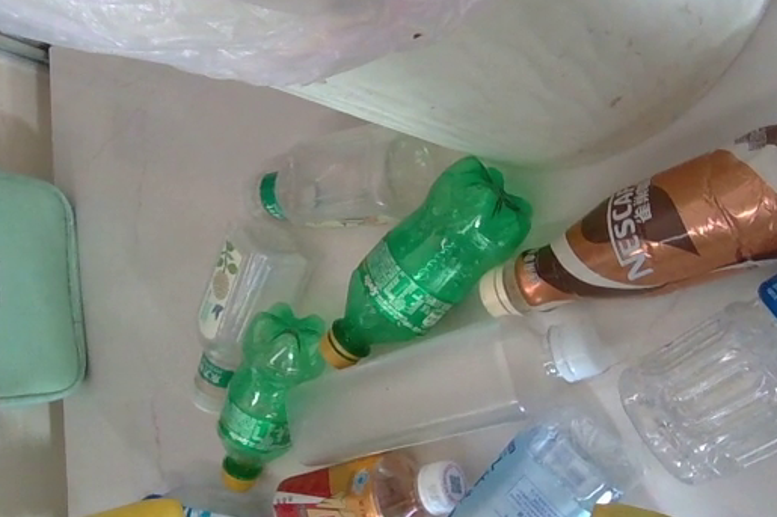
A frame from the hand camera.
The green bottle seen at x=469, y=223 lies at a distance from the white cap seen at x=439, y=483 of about 6 inches.
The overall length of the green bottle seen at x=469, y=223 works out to 6 inches.
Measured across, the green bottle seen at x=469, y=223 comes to 2 inches.
